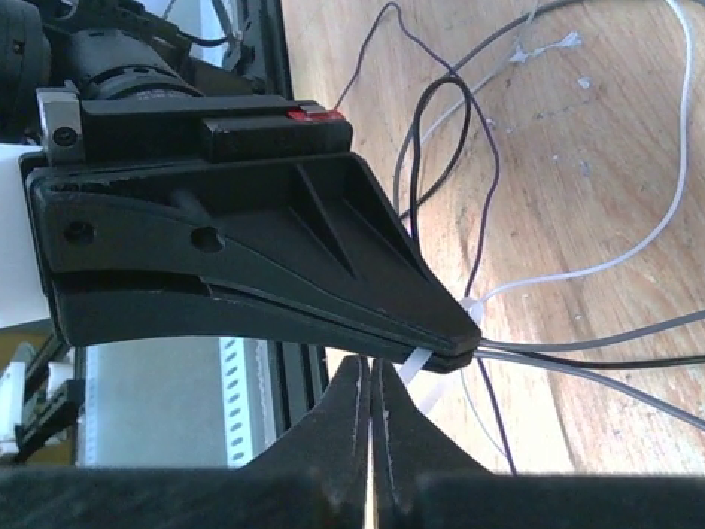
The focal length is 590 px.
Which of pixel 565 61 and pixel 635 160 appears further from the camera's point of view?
pixel 565 61

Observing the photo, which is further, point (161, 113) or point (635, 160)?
point (635, 160)

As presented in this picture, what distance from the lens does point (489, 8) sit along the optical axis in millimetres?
313

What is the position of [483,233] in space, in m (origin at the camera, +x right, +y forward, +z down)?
(0.065, 0.288, -0.015)

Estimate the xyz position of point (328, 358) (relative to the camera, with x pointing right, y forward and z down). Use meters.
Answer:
(-0.015, 0.369, 0.059)

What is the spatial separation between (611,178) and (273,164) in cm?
14.2

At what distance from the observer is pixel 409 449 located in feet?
0.279

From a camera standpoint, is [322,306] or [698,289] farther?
[698,289]

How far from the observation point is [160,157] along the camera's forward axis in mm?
182

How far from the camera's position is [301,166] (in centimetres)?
18.8

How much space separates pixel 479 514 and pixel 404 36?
0.370 metres

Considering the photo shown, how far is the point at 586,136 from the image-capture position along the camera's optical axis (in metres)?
0.251

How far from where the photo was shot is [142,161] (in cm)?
17.9

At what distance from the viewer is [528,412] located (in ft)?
0.817

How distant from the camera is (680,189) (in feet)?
0.702

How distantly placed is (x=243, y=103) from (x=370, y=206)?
0.172ft

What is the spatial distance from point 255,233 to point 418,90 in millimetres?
205
